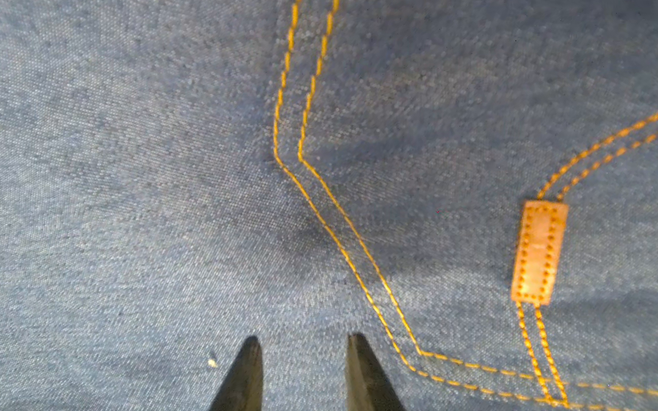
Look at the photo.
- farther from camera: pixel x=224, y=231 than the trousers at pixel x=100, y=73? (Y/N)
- Y
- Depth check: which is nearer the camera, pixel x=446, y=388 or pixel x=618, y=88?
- That would be pixel x=618, y=88.
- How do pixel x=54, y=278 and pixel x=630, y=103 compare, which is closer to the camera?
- I'd say pixel x=630, y=103.
